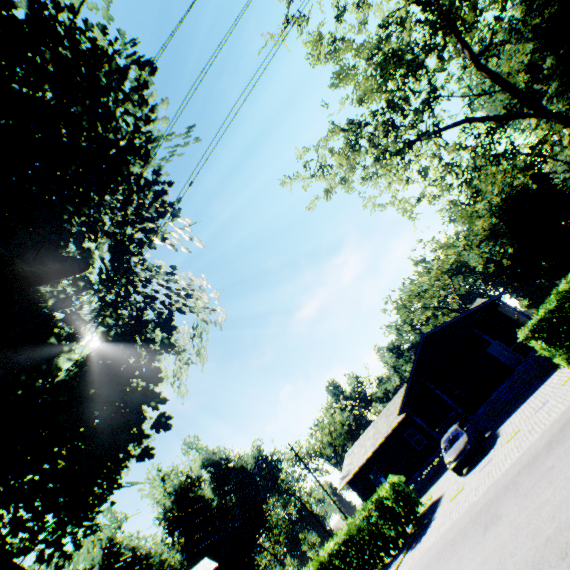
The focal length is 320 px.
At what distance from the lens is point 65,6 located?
832 cm

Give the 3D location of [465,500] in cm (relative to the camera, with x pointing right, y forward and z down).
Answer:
(653, 1127, 782)

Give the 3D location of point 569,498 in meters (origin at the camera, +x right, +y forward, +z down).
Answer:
(5.14, 5.61, 3.87)

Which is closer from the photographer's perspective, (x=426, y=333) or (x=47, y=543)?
(x=47, y=543)

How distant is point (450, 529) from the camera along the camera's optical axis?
10234 millimetres

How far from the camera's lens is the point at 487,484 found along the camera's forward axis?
1053 cm

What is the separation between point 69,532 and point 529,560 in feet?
49.4

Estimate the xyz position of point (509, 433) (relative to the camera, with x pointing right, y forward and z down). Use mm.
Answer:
(9984, 13939, 6636)

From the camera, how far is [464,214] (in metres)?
46.6

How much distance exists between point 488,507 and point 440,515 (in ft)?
16.8

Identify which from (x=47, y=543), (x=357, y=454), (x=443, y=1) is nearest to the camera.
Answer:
(x=47, y=543)

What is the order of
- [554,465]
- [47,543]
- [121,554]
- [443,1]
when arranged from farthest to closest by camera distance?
1. [121,554]
2. [443,1]
3. [47,543]
4. [554,465]

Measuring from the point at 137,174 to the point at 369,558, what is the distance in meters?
18.8

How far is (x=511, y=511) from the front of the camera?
7.30 meters

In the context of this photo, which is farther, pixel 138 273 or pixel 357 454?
pixel 357 454

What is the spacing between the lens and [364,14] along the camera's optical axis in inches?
736

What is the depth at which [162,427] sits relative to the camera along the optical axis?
10.1 meters

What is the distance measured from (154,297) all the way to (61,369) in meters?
3.57

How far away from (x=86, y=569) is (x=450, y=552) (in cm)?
7856

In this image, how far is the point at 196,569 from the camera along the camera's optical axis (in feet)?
108

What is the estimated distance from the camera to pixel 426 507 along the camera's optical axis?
17.4m

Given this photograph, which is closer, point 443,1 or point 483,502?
point 483,502

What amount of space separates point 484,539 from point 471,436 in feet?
32.8
